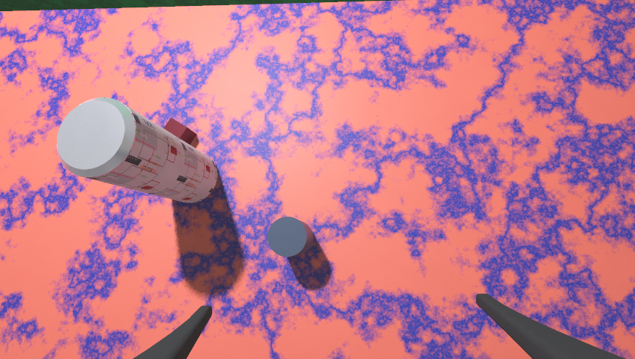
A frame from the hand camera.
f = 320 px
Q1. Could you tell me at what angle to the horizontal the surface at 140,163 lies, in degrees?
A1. 90°

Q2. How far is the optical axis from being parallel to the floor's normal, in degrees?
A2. 13°

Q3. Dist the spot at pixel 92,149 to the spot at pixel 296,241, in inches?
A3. 6.0 inches

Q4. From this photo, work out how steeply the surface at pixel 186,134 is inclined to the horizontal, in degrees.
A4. 89°

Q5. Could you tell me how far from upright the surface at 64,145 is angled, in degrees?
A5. 90°

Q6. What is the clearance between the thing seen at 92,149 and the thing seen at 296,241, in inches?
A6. 3.2 inches

